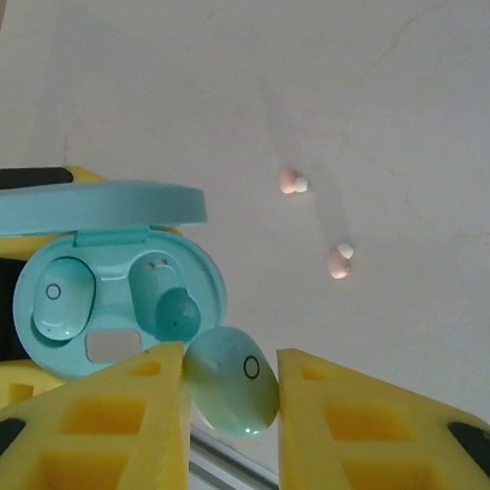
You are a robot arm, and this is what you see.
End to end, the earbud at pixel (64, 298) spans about 2.2 cm.
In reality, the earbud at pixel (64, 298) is 1.5 cm wide.
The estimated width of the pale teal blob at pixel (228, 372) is 1.4 cm.
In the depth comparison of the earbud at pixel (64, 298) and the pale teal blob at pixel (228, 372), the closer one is the pale teal blob.
